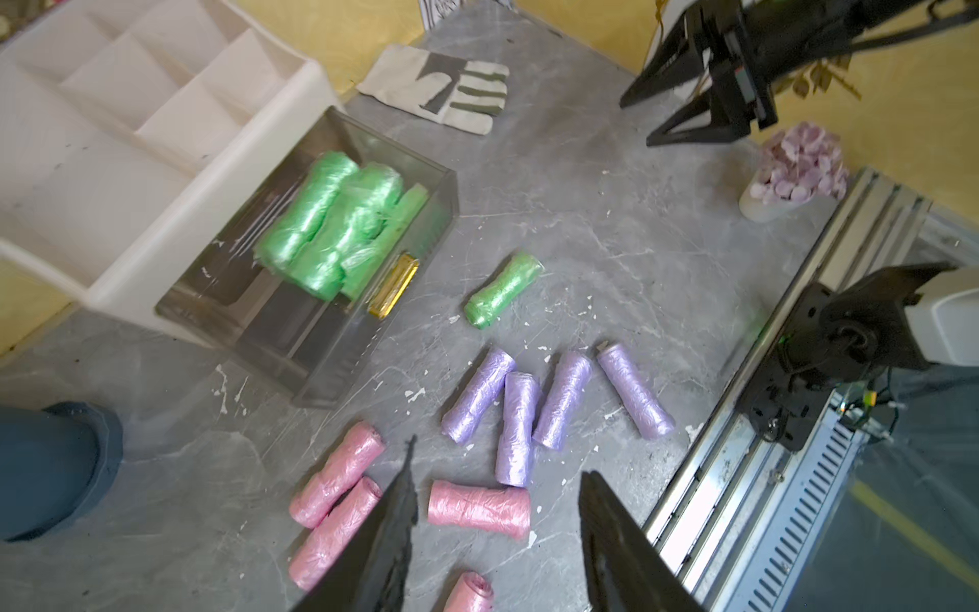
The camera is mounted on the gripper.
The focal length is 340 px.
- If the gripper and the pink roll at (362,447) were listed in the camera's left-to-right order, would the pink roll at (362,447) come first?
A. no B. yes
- B. yes
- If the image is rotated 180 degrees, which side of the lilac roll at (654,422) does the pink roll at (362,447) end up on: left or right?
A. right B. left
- A. right
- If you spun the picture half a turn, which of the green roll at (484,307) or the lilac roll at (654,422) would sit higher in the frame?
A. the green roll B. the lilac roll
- B. the lilac roll
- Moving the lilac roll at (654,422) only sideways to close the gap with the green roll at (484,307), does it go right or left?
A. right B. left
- B. left
